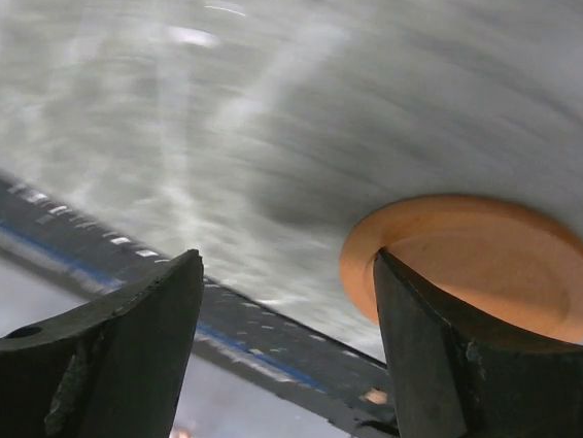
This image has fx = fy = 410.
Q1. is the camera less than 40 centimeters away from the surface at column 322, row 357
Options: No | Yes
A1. Yes

